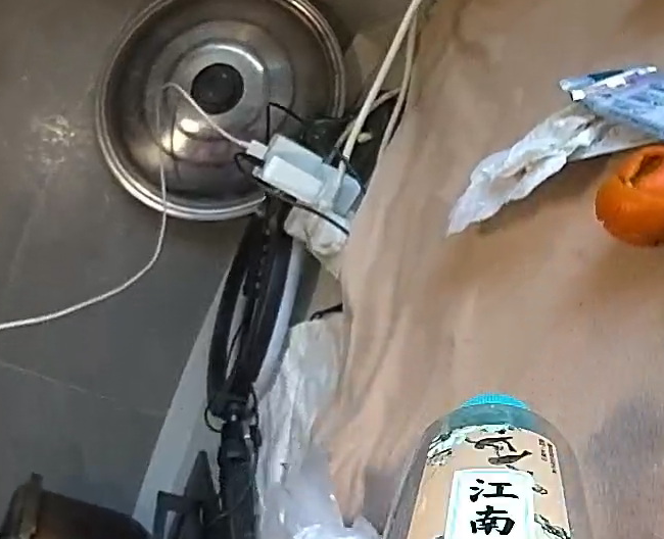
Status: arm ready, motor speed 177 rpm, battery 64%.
Distance between the orange peel near (652, 197) and the spot at (26, 15) please
Report lengths in cm. Answer in a sentence.
=> The direct distance between the orange peel near (652, 197) and the spot at (26, 15) works out to 74.3 centimeters.
what depth is the steel lid near (223, 100) at
Report lengths in cm. Answer in a sentence.
=> From where the picture was taken, the steel lid near (223, 100) is about 71.1 centimeters away.
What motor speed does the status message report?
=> 177 rpm
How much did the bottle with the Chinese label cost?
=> I can't tell the bottle's price from this photo.
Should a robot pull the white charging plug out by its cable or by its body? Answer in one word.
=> Body
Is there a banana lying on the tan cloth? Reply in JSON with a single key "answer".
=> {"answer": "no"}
What depth does the camera see the spot at (26, 15) at? Report lengths in cm. Answer in a sentence.
=> Measured from the camera, the spot at (26, 15) is 67.4 centimeters away.
